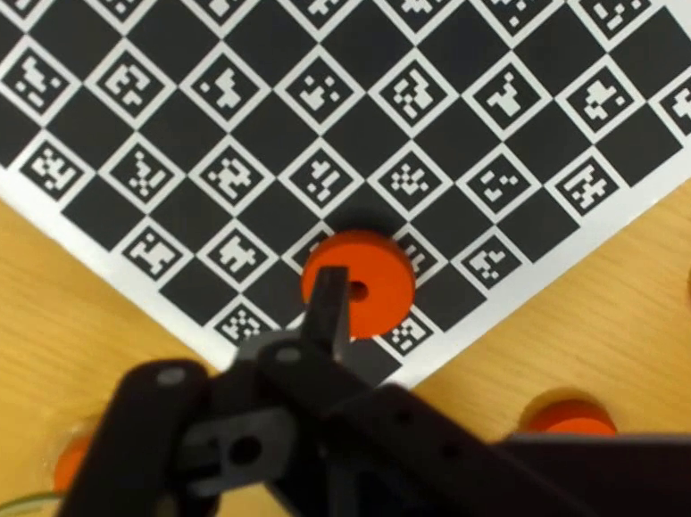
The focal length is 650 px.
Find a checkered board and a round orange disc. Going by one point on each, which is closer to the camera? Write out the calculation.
Checkered board: pixel (240, 65), depth ~ 19.5 cm
Round orange disc: pixel (577, 417), depth ~ 24.8 cm
Comparison: 19.5 < 24.8
Closer to the camera: checkered board
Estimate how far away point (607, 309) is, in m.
0.244
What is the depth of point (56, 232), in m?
0.215
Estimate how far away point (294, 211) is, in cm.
21.2
